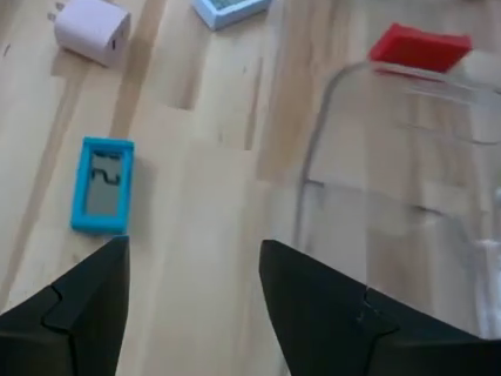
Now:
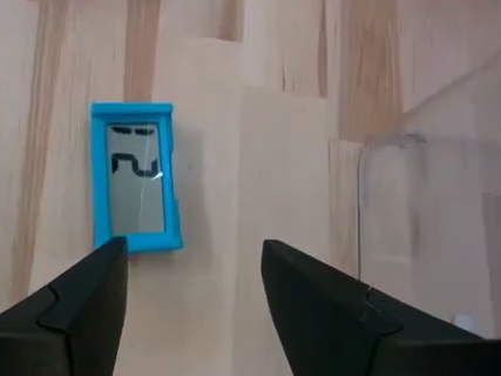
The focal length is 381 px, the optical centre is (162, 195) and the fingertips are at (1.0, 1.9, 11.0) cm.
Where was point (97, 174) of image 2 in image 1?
[80, 178]
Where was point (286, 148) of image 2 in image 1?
[215, 181]
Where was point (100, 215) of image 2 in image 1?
[77, 202]
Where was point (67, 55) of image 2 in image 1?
[77, 111]
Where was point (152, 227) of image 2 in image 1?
[110, 215]
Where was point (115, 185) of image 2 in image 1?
[91, 186]
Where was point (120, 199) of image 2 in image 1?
[93, 195]
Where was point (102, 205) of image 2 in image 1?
[80, 196]
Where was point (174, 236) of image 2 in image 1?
[123, 219]
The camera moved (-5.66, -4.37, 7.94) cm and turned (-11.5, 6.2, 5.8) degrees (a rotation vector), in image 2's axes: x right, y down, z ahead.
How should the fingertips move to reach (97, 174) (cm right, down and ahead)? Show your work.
In image 1: (80, 178)
Lens distortion: small
With the camera's turn undone = (80, 178) rotated by (11.5, -6.2, -5.8) degrees = (27, 109)
Shift in x = 27 - 97 = -70 px
Pixels from centre = 27 - 162 = -135 px
Depth = (focal length × move right - pixels from centre × move ahead) / shift = (381 × (-5.66) - (-135) × 7.94) / (-70) = (-2156.46 - (-1071.9)) / (-70) = -1084.56 / (-70) = 15.5 cm
Right of the camera = (x - centre x) × depth / focal length = (97 - 162) × 15.5 / 381 = -2.6 cm
Down from the camera = (y - centre y) × depth / focal length = (174 - 195) × 15.5 / 381 = -0.9 cm
From the fingertips = (right, down, depth) - fingertips = (-2.6, -0.9, 15.5) - (1.0, 1.9, 11.0) = (-3.6, -2.8, 4.5) cm
Between the fingers? no
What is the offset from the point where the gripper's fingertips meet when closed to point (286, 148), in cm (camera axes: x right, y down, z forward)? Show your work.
In image 1: (215, 181)
Lens distortion: small
With the camera's turn undone = (215, 181) rotated by (11.5, -6.2, -5.8) degrees = (169, 100)
Shift in x = 169 - 286 = -117 px
Pixels from centre = 169 - 162 = 7 px
Depth = (focal length × move right - pixels from centre × move ahead) / shift = (381 × (-5.66) - 7 × 7.94) / (-117) = (-2156.46 - 55.58) / (-117) = -2212.04 / (-117) = 18.9 cm
Right of the camera = (x - centre x) × depth / focal length = (286 - 162) × 18.9 / 381 = 6.2 cm
Down from the camera = (y - centre y) × depth / focal length = (148 - 195) × 18.9 / 381 = -2.3 cm
From the fingertips = (right, down, depth) - fingertips = (6.2, -2.3, 18.9) - (1.0, 1.9, 11.0) = (5.2, -4.2, 7.9) cm
Between the fingers? no
